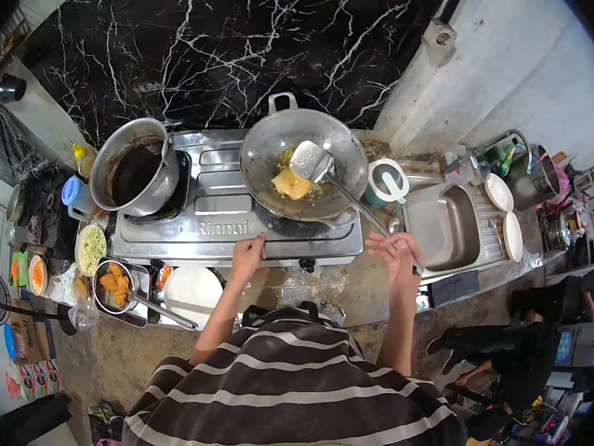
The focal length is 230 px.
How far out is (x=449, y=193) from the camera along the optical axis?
0.875 m

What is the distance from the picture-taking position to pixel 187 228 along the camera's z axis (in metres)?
0.534

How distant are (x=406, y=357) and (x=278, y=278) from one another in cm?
41.4

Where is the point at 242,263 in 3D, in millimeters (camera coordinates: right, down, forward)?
(-113, 85, 462)

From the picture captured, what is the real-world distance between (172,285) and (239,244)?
0.303 meters

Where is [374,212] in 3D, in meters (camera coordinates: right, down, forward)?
(0.255, -0.033, 0.727)

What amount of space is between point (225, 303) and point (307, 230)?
256mm

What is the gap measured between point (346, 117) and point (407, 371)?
67.8 cm

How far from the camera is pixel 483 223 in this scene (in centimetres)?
73.4

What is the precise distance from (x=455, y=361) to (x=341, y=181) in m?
1.924

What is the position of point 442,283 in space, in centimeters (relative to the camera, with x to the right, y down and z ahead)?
(51.1, 21.1, 65.9)

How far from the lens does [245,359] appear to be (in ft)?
0.919

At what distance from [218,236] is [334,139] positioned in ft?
1.256

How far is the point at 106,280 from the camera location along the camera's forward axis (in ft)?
1.800

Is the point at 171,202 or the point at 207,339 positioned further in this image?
the point at 171,202

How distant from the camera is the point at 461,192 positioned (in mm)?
849

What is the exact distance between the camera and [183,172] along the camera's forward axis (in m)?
0.567

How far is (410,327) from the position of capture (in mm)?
323

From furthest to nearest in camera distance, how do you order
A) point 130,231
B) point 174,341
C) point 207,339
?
point 174,341 → point 130,231 → point 207,339

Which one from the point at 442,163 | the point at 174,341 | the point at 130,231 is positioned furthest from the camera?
the point at 174,341

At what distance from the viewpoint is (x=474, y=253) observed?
0.801 m

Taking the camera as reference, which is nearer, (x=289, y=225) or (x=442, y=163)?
(x=289, y=225)

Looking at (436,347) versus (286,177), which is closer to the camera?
(286,177)
